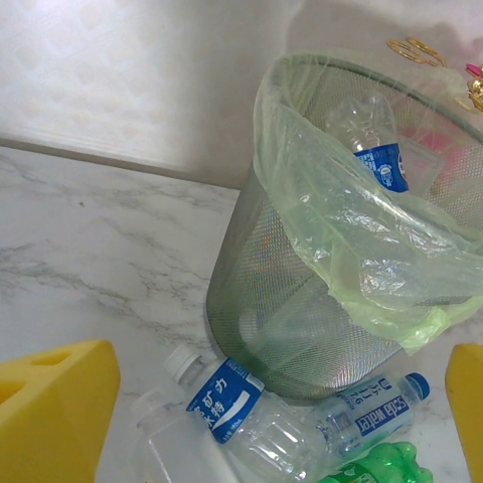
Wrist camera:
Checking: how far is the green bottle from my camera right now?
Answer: 36.6 cm
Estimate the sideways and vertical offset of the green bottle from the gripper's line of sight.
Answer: 10.2 cm right, 29.0 cm down
